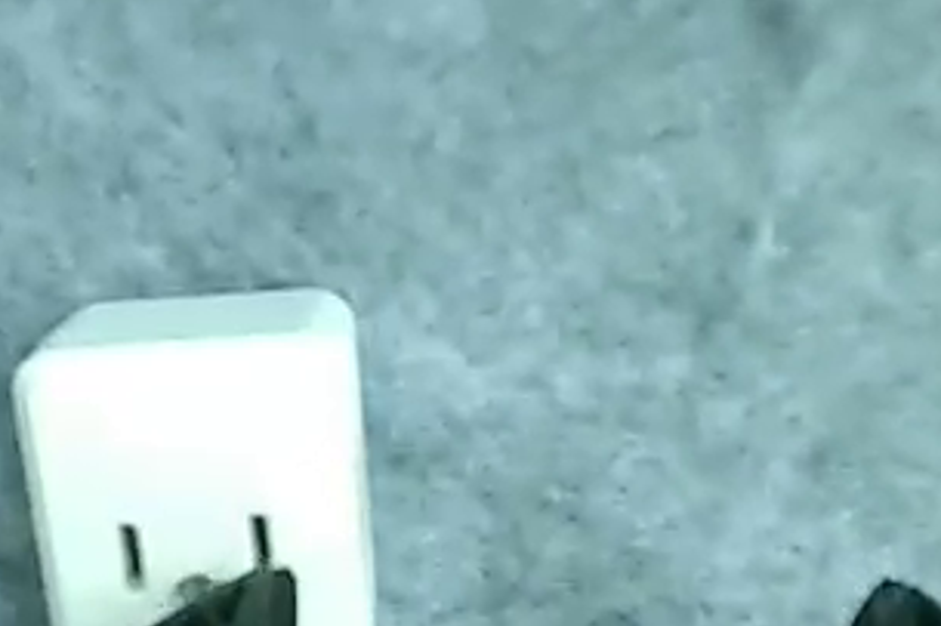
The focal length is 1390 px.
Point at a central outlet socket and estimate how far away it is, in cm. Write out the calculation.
Location: (195, 501)
Endpoints: (42, 568), (371, 542)
Size in the image = √((371 - 42)² + (568 - 542)²) = 330 px
True size ≈ 3.1 cm
Distance from the camera = focal length × true size / size in the image = 1390 × 3.1 / 330 = 13.1 cm
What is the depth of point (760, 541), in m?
0.148
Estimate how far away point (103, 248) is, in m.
0.136
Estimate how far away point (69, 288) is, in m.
0.138
